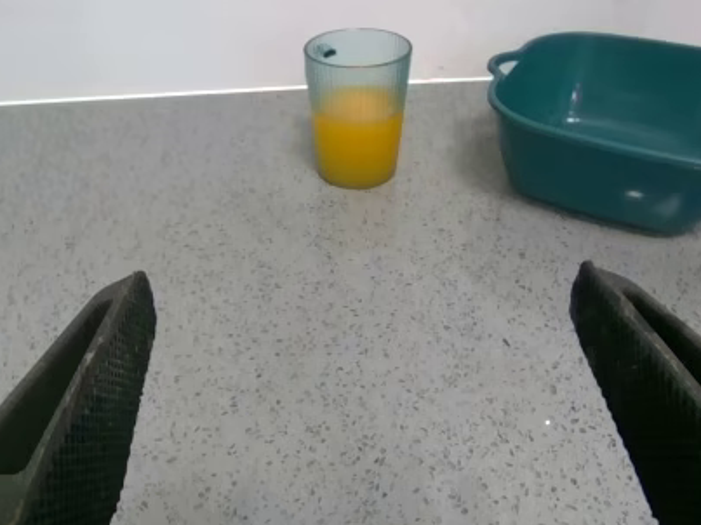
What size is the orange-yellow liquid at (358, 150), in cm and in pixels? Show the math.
Real size ≈ 8.4 cm
Edges: (358, 87), (358, 188)
Apparent size = 188 - 87 = 101 px
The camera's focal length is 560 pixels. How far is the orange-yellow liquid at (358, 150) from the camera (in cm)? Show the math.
Depth = focal length * real size / apparent size = 560 * 8.4 / 101 = 46.6 cm
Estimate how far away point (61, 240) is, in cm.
44.7
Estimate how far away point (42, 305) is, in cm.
39.5
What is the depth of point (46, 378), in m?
0.089
